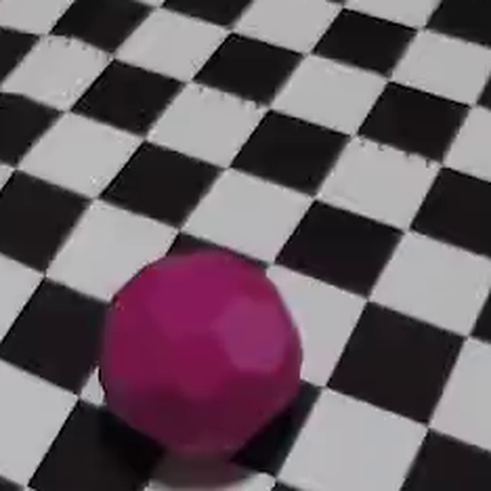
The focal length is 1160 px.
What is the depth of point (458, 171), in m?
0.234
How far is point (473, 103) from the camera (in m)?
0.245
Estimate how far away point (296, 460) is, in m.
0.199
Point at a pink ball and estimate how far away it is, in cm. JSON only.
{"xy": [200, 353], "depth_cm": 17.4}
